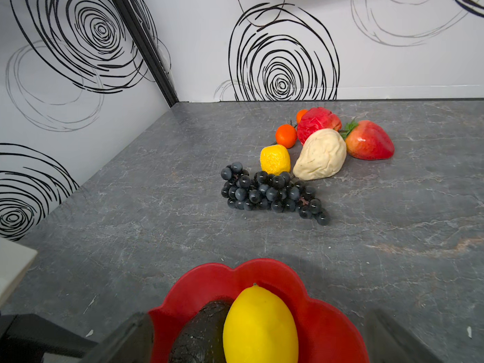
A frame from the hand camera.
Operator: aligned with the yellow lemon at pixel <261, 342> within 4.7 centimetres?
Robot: No.
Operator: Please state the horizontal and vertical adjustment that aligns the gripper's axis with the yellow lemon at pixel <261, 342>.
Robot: Right 0.2 centimetres, then down 10.3 centimetres.
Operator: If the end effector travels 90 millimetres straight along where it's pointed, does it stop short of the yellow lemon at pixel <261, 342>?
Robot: No.
